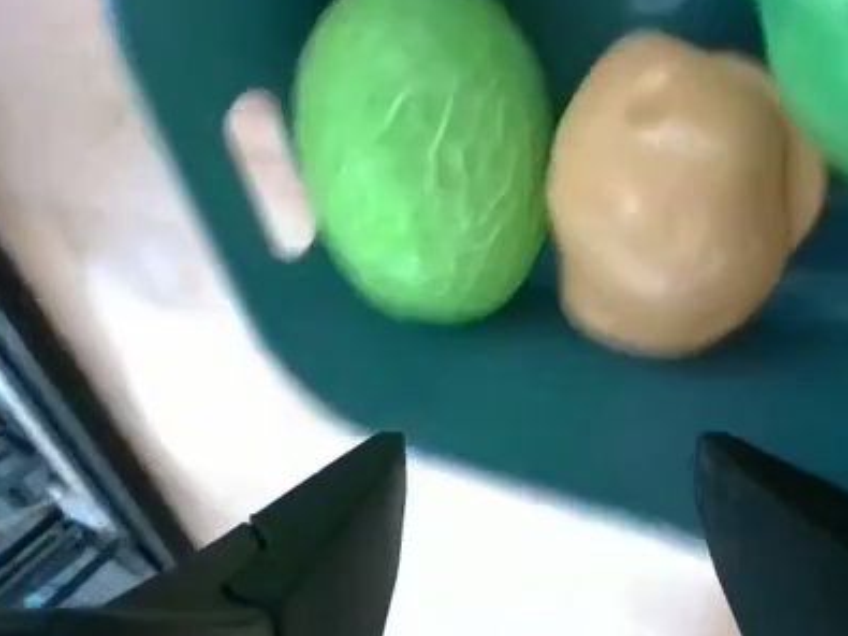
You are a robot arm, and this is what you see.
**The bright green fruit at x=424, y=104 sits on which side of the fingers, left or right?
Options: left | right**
left

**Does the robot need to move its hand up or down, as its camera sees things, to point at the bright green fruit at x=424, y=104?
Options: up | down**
up

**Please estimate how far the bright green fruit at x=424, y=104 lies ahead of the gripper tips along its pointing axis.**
1.8 cm.

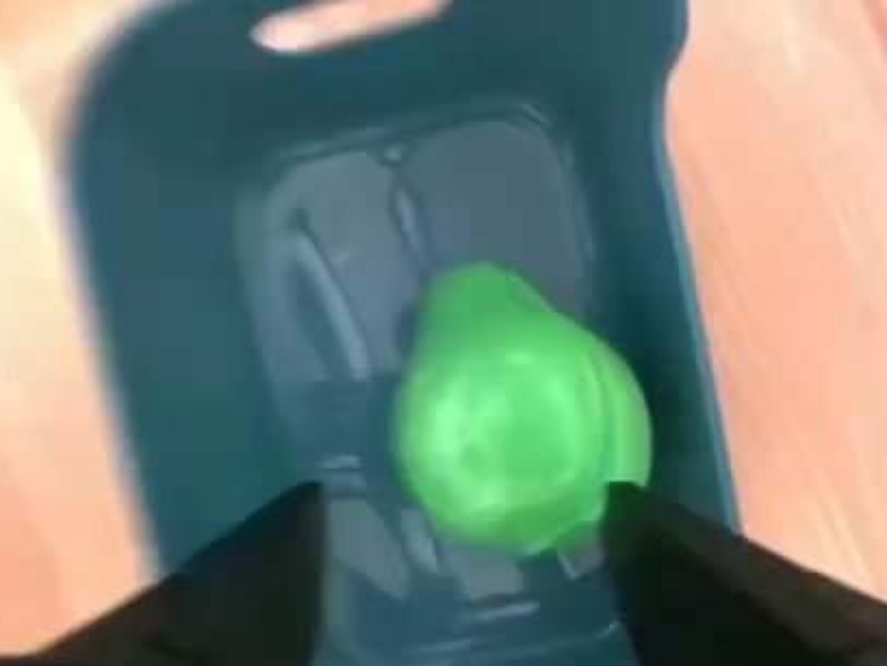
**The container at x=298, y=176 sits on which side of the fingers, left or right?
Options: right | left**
left

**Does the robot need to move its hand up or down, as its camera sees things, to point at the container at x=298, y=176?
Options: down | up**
up

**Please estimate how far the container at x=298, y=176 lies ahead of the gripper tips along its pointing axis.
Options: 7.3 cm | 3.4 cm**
7.3 cm

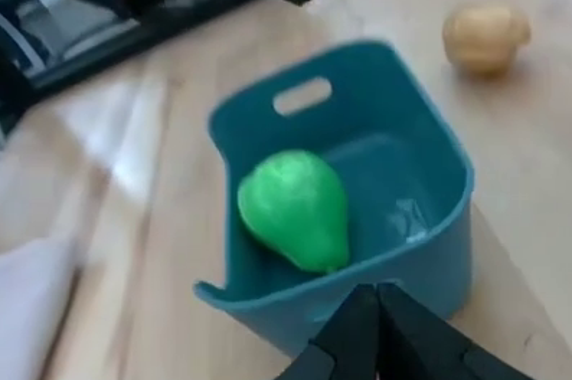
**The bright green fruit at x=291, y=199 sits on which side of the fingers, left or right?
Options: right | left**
left

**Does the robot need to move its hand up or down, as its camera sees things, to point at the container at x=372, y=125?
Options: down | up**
up

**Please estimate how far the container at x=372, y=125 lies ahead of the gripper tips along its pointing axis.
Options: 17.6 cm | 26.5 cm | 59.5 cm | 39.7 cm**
17.6 cm

